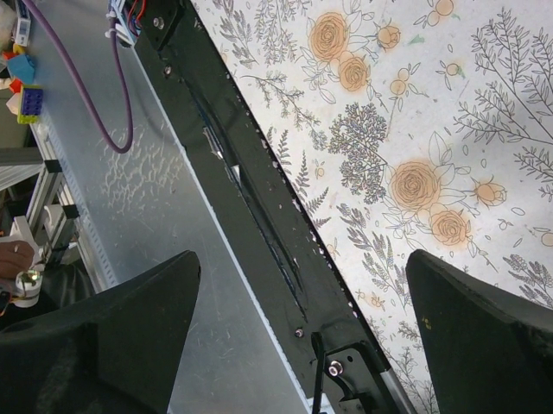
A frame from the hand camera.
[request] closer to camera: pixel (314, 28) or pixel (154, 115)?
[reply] pixel (314, 28)
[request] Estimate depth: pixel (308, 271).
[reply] 376 millimetres
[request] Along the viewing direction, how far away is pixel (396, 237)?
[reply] 304 millimetres
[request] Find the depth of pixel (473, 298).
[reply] 88 millimetres
